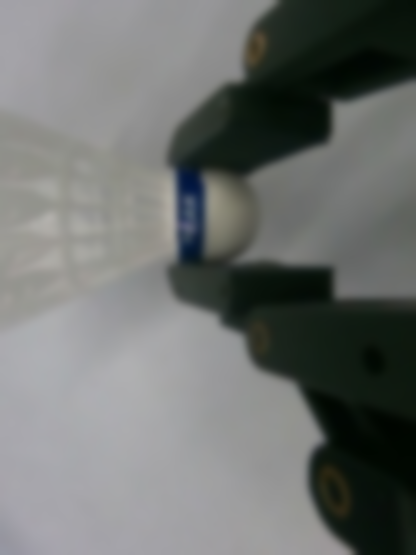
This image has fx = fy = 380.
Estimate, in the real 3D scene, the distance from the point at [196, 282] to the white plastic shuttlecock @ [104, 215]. 2.8 cm
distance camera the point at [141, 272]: 15.1 cm
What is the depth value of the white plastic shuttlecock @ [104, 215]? 9.4 cm
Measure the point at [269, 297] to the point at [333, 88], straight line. 4.4 cm
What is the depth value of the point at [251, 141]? 8.2 cm
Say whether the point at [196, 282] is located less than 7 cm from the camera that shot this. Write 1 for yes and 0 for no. 0
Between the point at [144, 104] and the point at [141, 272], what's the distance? 6.5 cm
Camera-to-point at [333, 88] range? 7.2 cm
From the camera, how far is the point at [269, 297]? 7.9 cm
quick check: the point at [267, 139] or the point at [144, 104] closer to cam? the point at [267, 139]
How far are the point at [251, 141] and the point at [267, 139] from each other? 0.3 cm
